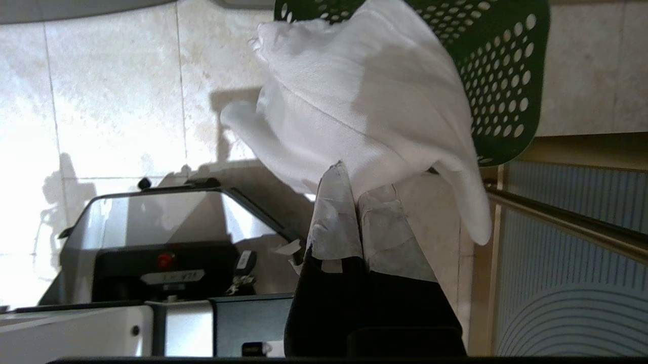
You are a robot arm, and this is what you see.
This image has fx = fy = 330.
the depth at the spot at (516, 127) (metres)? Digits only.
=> 0.515
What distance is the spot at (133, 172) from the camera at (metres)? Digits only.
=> 0.866
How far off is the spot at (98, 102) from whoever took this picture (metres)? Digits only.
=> 0.812
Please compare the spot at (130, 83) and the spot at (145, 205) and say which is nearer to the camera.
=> spot at (145, 205)
